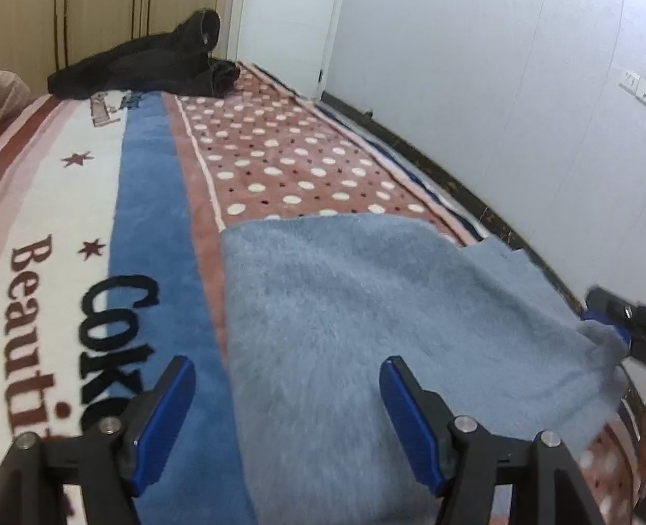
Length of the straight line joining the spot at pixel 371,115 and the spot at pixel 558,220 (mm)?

It comes to 1467 millimetres.

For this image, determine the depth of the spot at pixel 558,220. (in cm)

Its depth is about 115.9 centimetres.

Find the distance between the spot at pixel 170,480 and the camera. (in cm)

That's 12.6 centimetres.

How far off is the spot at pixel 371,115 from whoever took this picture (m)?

It's roughly 2.118 metres from the lens.

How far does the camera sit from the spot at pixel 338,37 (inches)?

The depth is 84.7 inches.

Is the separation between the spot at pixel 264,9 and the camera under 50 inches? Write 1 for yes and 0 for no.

0

